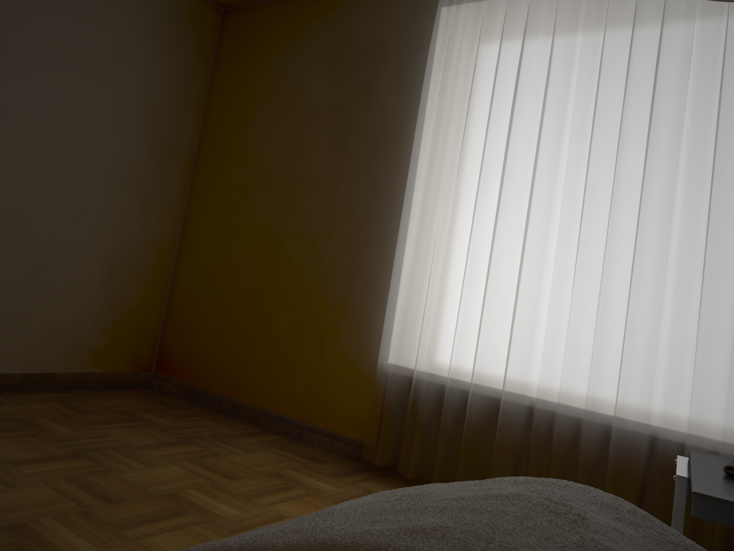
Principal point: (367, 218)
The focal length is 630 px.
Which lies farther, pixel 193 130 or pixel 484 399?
pixel 193 130

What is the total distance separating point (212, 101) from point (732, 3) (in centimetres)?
292

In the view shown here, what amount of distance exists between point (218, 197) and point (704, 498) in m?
3.17

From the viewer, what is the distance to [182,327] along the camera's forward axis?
3833 mm

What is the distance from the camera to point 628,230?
239 cm

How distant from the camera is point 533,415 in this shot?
2.47m

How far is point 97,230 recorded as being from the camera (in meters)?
3.56

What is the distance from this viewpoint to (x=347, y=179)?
10.9 feet

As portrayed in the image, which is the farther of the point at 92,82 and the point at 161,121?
the point at 161,121

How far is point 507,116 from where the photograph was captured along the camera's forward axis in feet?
9.08

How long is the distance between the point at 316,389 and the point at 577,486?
2211 mm

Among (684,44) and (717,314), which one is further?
(684,44)

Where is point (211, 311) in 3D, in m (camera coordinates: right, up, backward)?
(-0.91, -0.54, -3.71)

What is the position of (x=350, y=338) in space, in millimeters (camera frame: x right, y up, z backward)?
(-79, -591, -3107)

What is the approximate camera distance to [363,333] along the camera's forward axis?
307cm

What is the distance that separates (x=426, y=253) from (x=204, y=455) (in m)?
1.29

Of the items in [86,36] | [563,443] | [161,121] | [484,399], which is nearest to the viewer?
[563,443]

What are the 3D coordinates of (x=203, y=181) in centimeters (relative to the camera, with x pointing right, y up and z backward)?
(-103, 23, -397)

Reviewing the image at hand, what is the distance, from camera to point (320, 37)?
11.9 feet

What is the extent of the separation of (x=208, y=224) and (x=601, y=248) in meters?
2.36

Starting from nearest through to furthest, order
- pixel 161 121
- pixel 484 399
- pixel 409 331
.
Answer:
pixel 484 399
pixel 409 331
pixel 161 121

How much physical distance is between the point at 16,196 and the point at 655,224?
9.71 ft

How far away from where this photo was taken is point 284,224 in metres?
3.51
